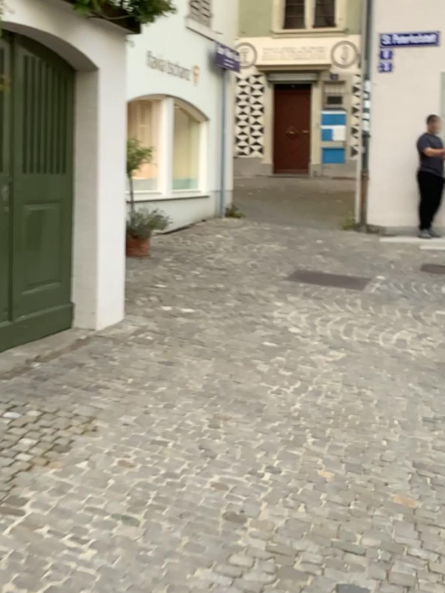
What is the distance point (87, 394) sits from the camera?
4.65m

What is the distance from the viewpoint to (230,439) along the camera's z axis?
4.21 meters

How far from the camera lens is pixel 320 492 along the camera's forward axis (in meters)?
3.74

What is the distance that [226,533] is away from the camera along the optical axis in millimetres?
3280

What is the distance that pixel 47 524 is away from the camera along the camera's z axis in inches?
126

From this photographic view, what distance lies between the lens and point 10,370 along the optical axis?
16.1 feet

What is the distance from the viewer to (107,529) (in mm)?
3209
